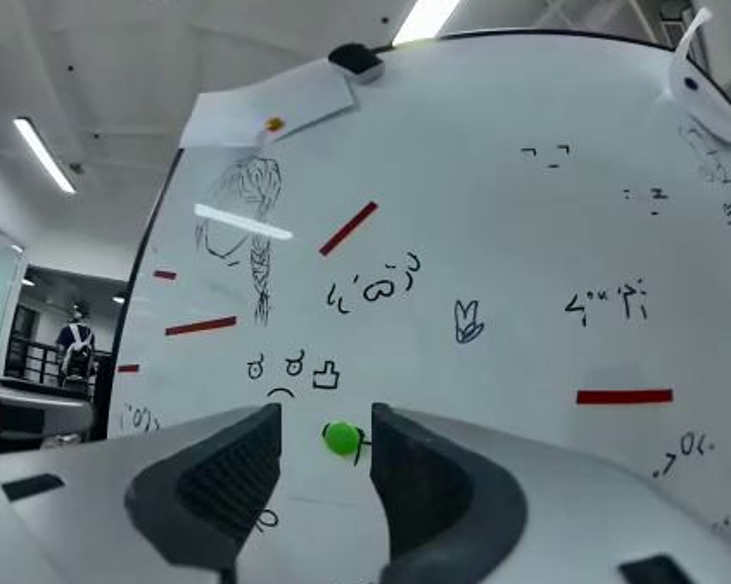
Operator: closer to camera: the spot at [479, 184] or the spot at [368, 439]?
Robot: the spot at [368, 439]
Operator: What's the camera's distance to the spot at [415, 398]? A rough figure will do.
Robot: 21 cm
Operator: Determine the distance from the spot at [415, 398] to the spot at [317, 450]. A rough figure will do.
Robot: 10 cm
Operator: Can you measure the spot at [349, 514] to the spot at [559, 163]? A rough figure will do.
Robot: 40 cm
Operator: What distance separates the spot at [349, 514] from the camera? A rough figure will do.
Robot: 19 cm
